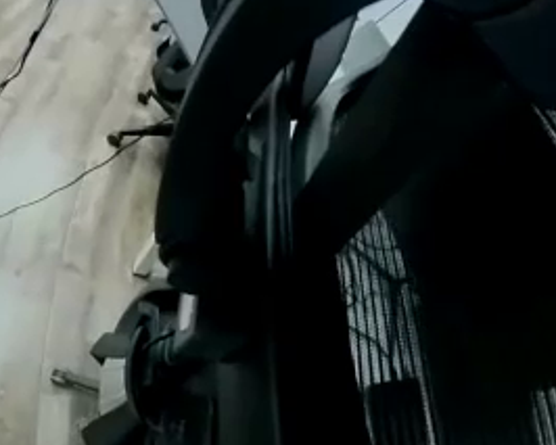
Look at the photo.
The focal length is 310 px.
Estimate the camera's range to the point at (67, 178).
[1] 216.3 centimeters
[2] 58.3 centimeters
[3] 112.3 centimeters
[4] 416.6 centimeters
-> [3]
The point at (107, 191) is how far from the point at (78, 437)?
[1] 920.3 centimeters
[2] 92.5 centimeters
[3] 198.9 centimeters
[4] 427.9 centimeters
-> [2]
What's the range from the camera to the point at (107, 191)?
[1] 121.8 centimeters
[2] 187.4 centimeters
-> [1]
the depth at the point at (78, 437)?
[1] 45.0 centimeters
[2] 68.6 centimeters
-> [2]
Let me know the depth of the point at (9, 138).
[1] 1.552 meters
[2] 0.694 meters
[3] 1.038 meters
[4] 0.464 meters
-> [3]
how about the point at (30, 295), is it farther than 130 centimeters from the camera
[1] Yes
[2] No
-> [2]
